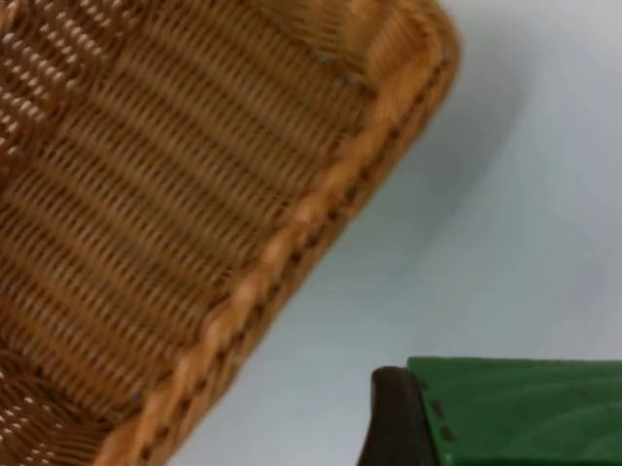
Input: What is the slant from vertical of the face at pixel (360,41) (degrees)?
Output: 23°.
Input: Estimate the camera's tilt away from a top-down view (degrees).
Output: 11°.
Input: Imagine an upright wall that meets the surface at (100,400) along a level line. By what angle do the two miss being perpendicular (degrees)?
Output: 0°.
